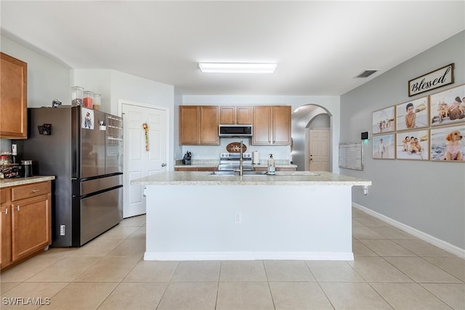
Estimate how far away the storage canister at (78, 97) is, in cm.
290.6
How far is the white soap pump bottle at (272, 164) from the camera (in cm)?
259.0
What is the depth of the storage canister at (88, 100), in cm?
302.5
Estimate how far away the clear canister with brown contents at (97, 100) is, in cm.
319.9
